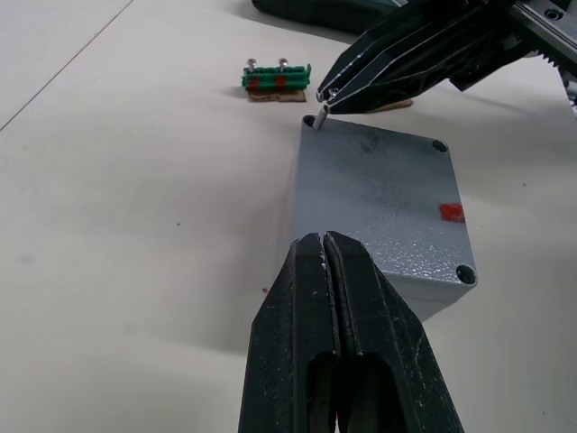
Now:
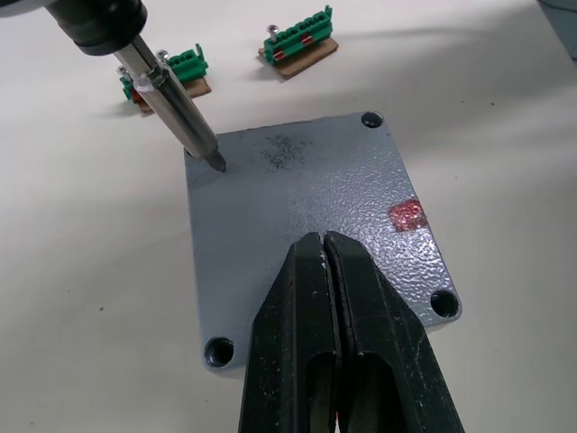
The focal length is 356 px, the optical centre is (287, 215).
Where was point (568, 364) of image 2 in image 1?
[537, 399]
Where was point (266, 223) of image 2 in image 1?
[345, 187]
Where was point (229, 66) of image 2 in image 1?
hidden
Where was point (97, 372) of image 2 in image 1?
[160, 268]
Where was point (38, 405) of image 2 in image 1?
[108, 276]
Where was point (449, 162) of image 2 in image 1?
[478, 217]
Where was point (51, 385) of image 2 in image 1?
[122, 266]
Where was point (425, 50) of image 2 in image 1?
[481, 131]
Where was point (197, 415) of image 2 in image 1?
[230, 326]
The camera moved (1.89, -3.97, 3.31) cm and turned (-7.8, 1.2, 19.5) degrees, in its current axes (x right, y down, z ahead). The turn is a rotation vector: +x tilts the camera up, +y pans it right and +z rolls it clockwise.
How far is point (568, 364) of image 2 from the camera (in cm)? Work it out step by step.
Same point in image 1: (537, 399)
Lens distortion: too large to triangulate
Depth by eye ~ 13.9 cm
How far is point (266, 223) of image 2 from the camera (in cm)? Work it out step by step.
Same point in image 1: (345, 187)
Lens distortion: small
Corrected for the turn = (345, 187) rotated by (7.8, -1.2, -19.5) degrees = (318, 121)
Disparity in y = 121 - 223 = -102 px
Pixels from centre = 121 - 215 = -94 px
Depth = (focal length * move down - pixels from centre * move ahead) / disparity = (356 * (-3.97) - (-94) * 3.31) / (-102) = (-1413.32 - (-311.14)) / (-102) = -1102.18 / (-102) = 10.8 cm
